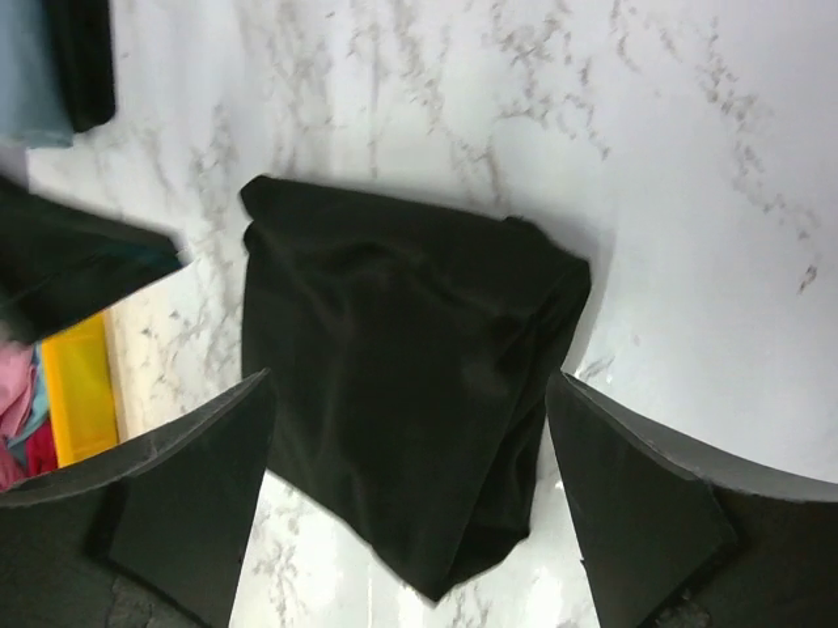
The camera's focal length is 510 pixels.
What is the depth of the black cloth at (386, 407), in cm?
24.6
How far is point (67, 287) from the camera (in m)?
0.249
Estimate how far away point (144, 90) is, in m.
0.426
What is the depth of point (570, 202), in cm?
22.1
